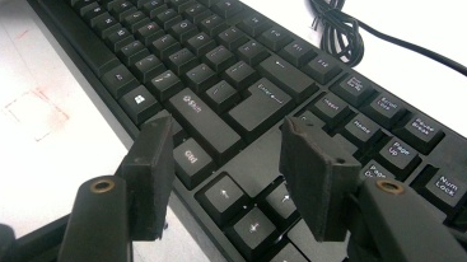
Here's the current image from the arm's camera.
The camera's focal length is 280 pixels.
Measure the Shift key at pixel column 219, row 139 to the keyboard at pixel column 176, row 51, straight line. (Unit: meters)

0.074 meters

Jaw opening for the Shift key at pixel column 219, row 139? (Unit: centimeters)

1.6 centimeters

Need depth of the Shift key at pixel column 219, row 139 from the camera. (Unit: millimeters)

140 millimeters

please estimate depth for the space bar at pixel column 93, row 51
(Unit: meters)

0.185 meters

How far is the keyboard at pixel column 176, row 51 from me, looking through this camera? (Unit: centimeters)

18.3 centimeters

